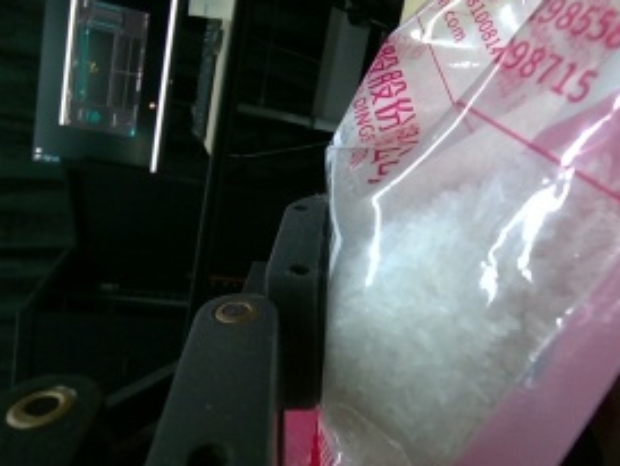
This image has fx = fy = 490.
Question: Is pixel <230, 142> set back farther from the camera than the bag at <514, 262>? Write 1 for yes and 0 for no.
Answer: 1

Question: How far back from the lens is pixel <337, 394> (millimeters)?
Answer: About 79 millimeters from the camera.

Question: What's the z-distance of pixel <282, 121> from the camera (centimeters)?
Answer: Its depth is about 169.6 centimeters.

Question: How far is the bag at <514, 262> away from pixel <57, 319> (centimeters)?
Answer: Roughly 173.8 centimeters.

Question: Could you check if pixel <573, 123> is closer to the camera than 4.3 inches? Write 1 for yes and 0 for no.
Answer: 1

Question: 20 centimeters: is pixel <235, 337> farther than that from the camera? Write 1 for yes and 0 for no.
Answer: 0

